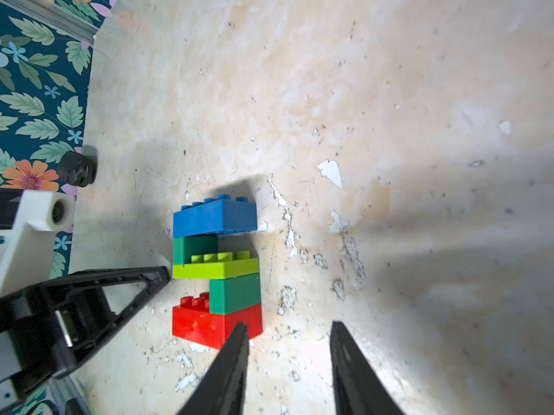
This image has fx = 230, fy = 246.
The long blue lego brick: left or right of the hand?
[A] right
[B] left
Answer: B
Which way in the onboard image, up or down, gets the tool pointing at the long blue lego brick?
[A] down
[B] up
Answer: B
